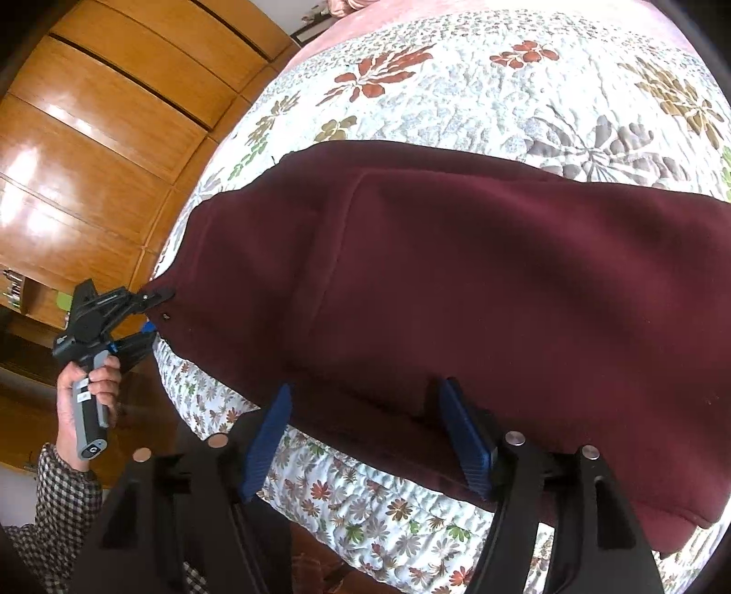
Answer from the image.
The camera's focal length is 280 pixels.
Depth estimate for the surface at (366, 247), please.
6.0 inches
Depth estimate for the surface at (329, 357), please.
6.2 inches
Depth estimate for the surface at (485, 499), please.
2.6 inches
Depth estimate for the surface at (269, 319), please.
7.7 inches
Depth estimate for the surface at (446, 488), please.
4.4 inches
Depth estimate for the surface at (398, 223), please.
5.7 inches
